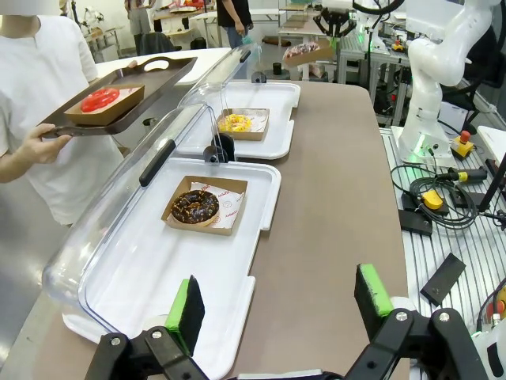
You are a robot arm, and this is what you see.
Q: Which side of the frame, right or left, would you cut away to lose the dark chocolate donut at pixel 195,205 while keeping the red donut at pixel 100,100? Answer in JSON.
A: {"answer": "right"}
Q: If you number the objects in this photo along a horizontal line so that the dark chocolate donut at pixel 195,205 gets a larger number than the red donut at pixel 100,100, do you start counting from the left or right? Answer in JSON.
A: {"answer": "left"}
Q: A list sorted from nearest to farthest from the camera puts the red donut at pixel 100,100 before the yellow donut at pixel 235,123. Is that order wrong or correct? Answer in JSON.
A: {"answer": "correct"}
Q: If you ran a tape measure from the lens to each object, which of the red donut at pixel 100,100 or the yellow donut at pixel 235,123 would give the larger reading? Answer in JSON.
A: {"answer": "the yellow donut"}
